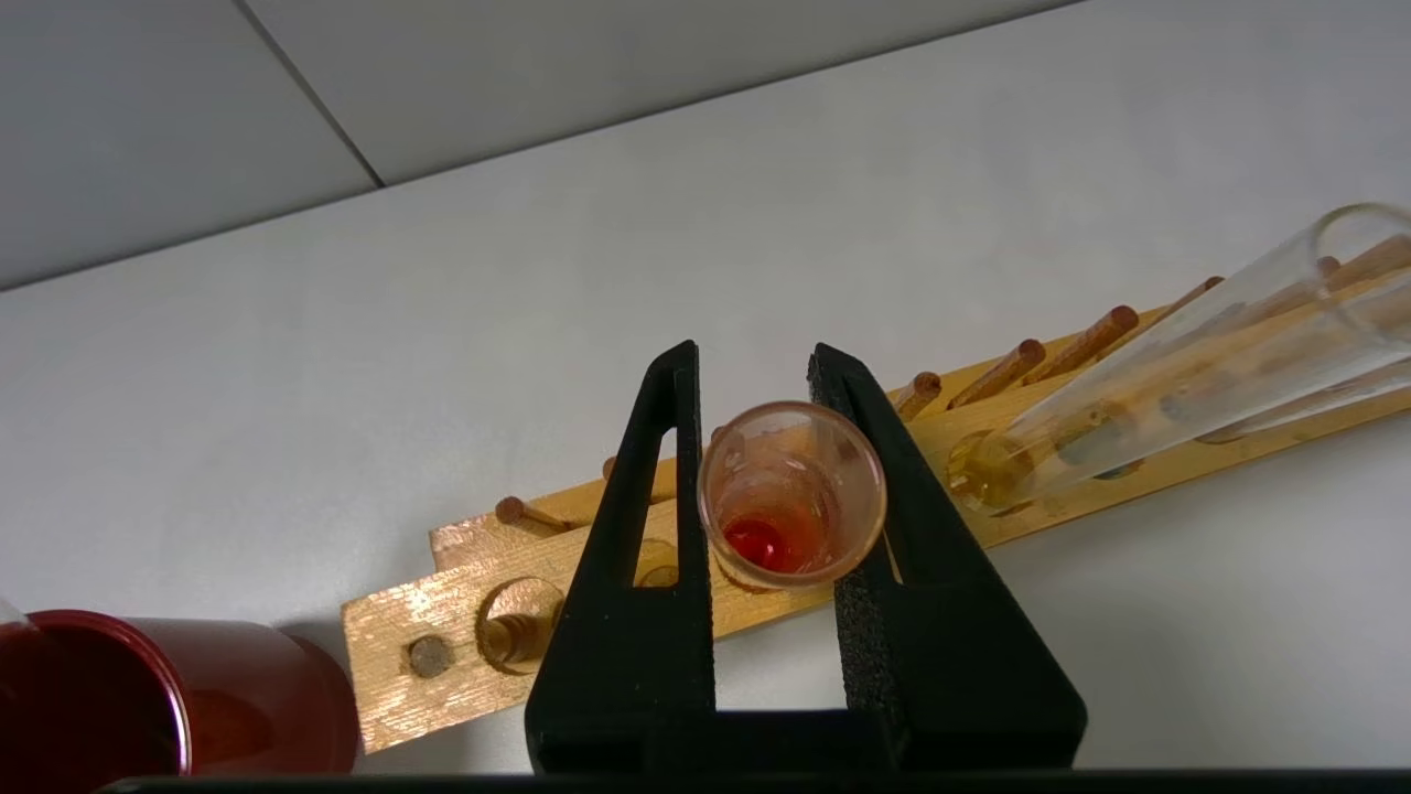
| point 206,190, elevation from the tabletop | 2.6 centimetres. |
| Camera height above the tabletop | 26.5 centimetres. |
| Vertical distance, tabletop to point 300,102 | 5.6 centimetres. |
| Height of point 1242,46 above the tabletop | 0.0 centimetres. |
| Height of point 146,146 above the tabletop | 5.4 centimetres. |
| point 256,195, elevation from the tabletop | 1.7 centimetres. |
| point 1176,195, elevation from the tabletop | 0.0 centimetres. |
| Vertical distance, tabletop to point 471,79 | 4.7 centimetres. |
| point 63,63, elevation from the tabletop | 9.2 centimetres. |
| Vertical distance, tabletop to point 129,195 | 3.3 centimetres. |
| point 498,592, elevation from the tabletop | 8.9 centimetres. |
